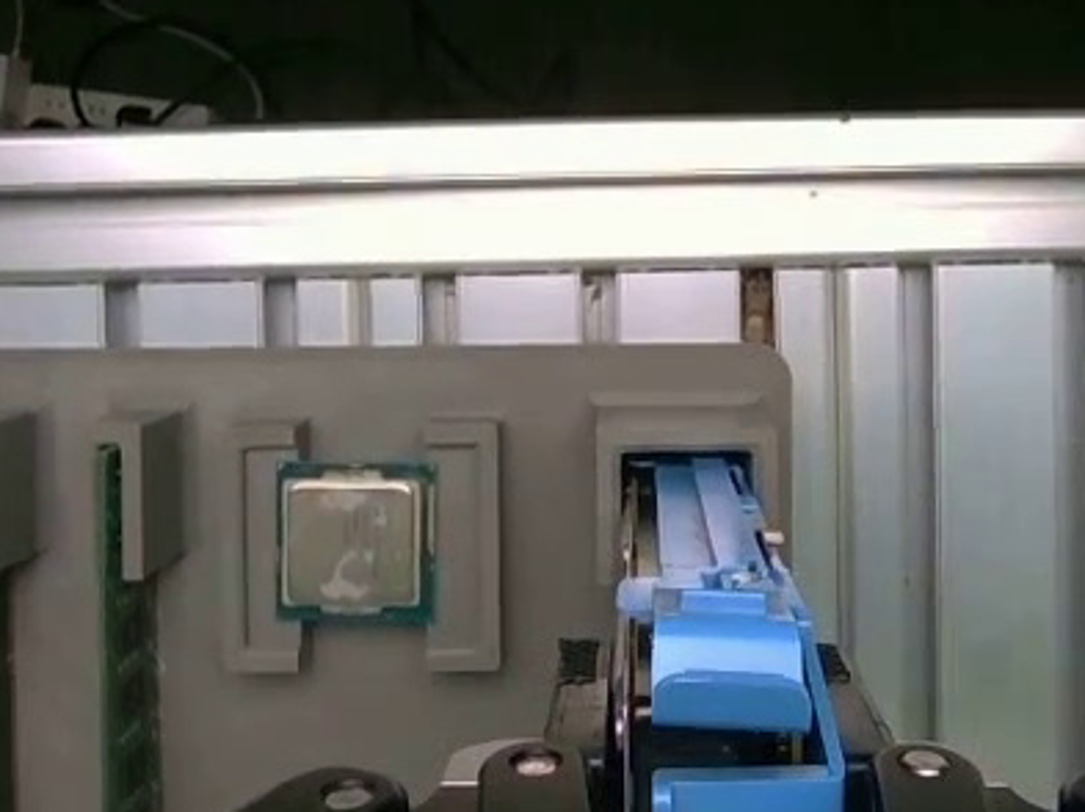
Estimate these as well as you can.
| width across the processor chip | 3.5cm |
